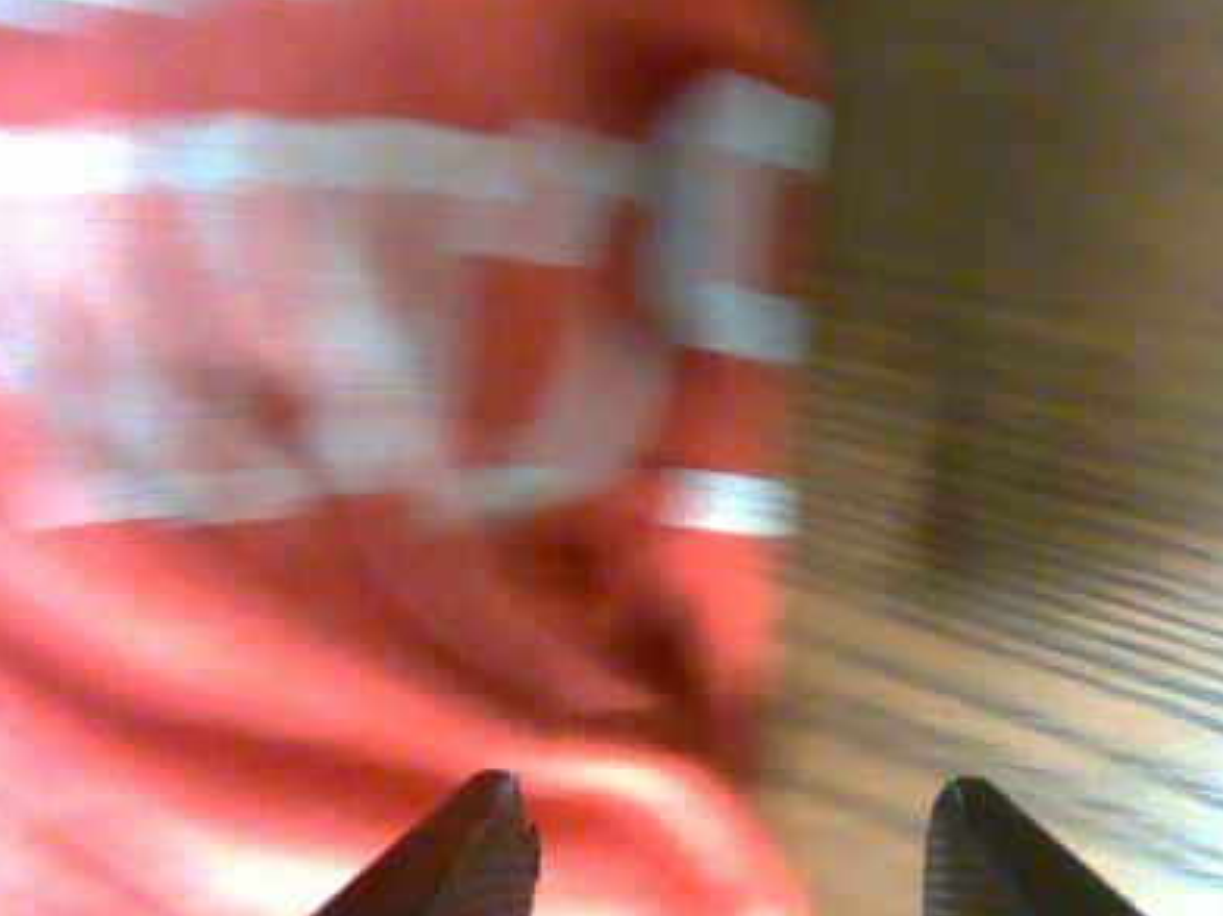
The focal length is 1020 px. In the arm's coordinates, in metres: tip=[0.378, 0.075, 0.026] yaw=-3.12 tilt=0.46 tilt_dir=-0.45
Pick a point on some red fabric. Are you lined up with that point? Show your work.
Red fabric: at (267, 373)
Going straight down, the gripper lands at: (835, 683)
Error right in the image ≈ -0.082 m
Error up in the image ≈ 0.035 m
Image right, in the arm's axes = (cos(yaw), sin(yaw)) = (cos(-3.12), sin(-3.12)) = (-1.000, -0.022)
Image up, in the arm's axes = (-sin(yaw), cos(yaw)) = (0.022, -1.000)
Move = error right × image right + error up × image up = -0.082 × (-1.000, -0.022) + 0.035 × (0.022, -1.000) = (0.083, -0.033) m
New position = tip + move = (0.378, 0.075) + (0.083, -0.033) = (0.461, 0.042) m
Length of the move = √(0.083² + (-0.033)²) = 0.089 m
Lined up (within 0.02 m)? 0.089 ≥ 0.02, so no
